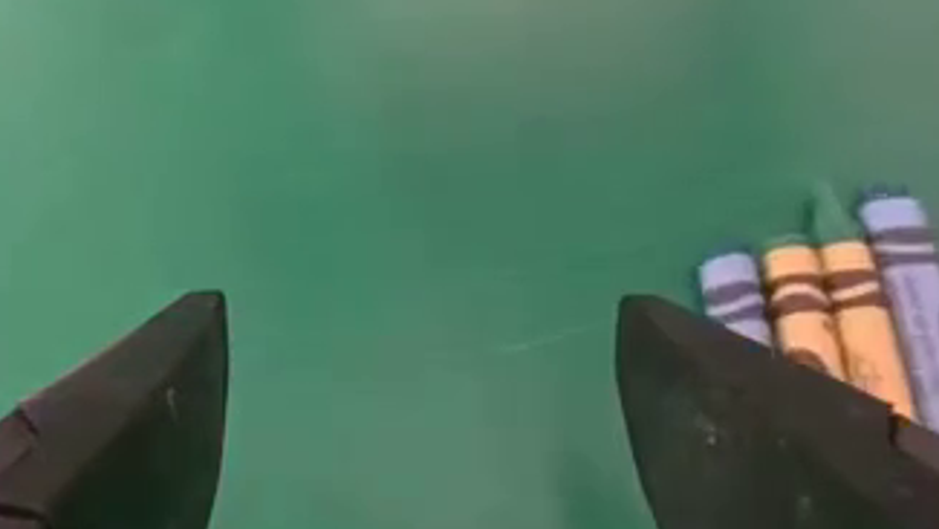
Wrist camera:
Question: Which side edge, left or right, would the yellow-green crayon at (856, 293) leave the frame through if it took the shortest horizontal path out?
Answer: right

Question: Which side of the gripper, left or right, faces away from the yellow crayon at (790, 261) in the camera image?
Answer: left

